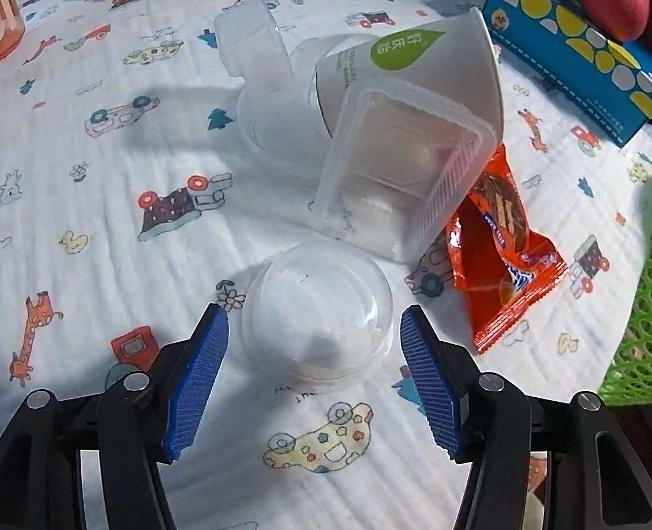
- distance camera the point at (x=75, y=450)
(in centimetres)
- Estimated at 6.1 centimetres.
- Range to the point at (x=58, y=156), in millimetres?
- Its depth is about 170 millimetres.
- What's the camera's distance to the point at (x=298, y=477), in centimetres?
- Somewhere near 13.1 centimetres.
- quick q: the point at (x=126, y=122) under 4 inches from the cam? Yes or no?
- no
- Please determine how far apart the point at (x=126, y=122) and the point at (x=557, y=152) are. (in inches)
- They're about 12.8 inches apart.
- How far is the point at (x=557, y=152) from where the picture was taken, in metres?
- Maybe 0.238 metres.
